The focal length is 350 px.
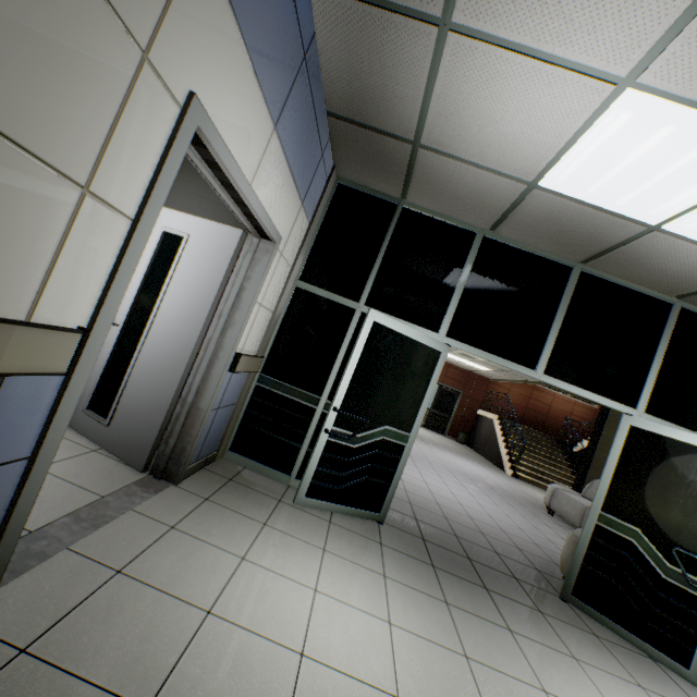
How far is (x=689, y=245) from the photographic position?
279 cm

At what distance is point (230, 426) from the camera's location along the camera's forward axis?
3551 mm

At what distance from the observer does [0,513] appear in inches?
51.7

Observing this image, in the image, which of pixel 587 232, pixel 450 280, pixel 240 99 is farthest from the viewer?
pixel 450 280

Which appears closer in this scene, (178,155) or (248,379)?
(178,155)

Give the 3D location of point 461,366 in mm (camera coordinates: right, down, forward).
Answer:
(5215, 831, 16125)

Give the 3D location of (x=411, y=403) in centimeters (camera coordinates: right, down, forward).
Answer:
(65, 57, 362)

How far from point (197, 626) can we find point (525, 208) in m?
3.76

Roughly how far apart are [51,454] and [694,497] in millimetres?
4721

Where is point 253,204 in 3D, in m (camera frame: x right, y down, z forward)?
(-0.61, -0.92, 2.22)

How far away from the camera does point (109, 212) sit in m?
1.27

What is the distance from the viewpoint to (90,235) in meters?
1.24

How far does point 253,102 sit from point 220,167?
41cm

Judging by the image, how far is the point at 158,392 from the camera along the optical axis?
9.16 feet

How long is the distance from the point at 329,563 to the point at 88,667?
1546mm

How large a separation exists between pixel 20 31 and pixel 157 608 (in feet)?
7.03

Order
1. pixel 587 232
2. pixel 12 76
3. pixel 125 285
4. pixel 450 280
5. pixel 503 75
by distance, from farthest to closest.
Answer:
pixel 450 280 → pixel 587 232 → pixel 503 75 → pixel 125 285 → pixel 12 76

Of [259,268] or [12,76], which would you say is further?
[259,268]

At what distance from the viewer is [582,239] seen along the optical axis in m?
3.25

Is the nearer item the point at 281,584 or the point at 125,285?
the point at 125,285

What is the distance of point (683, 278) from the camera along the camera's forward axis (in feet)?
10.6

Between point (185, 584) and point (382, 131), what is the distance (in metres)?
3.42

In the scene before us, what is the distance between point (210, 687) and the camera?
1384 mm
